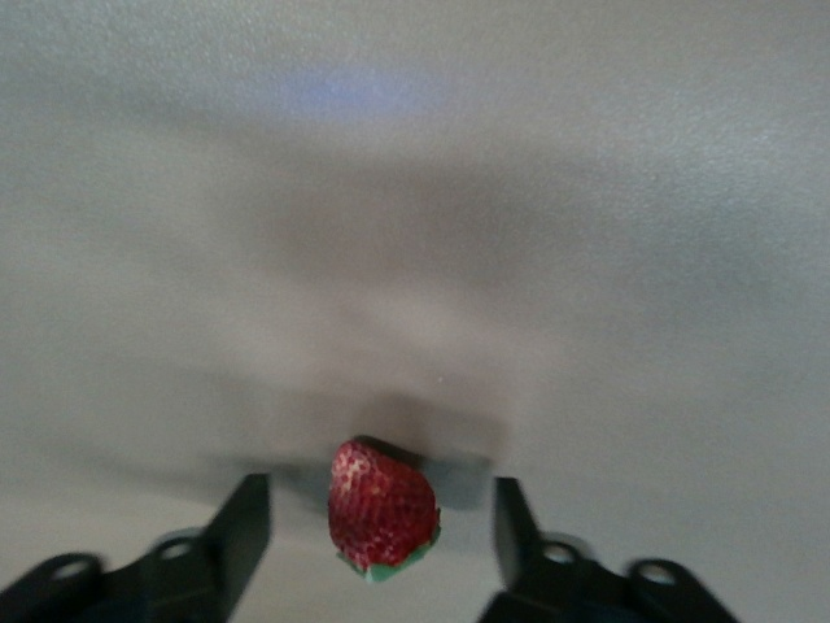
Prompt: Quick one: fingertip distance to the strawberry (cm)? Tell me briefly.
Response: 3.0 cm, roughly.

